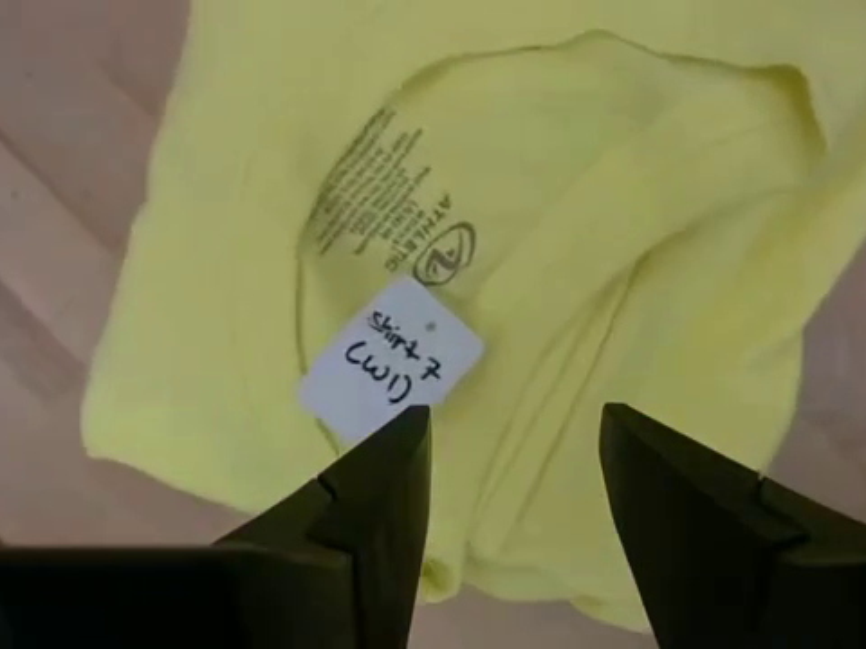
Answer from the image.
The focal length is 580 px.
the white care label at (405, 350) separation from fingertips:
2.8 in
